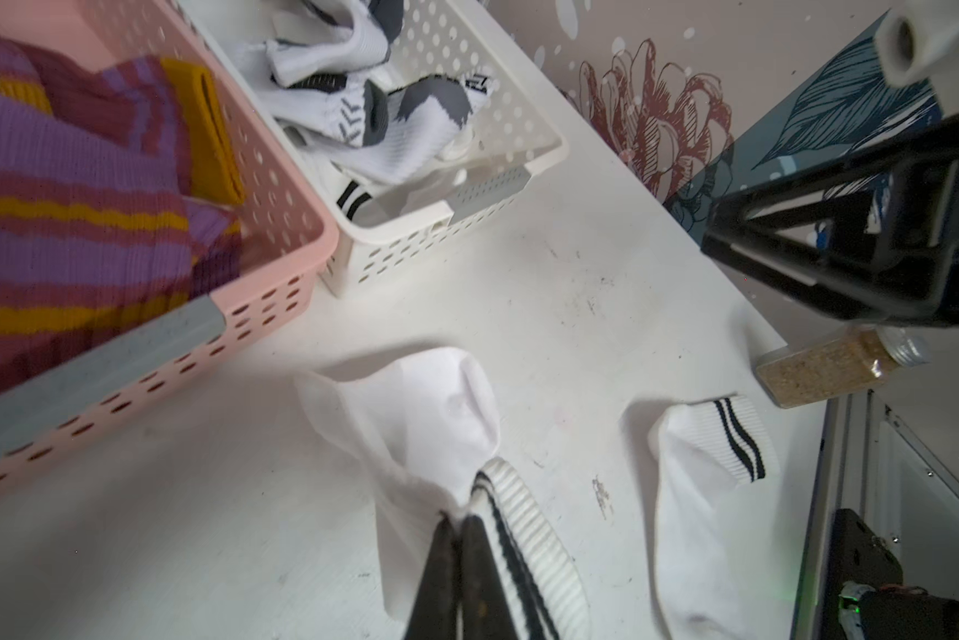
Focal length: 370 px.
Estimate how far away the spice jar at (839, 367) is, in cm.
32.8
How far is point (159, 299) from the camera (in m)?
0.177
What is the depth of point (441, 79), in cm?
28.4
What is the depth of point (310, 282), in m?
0.213
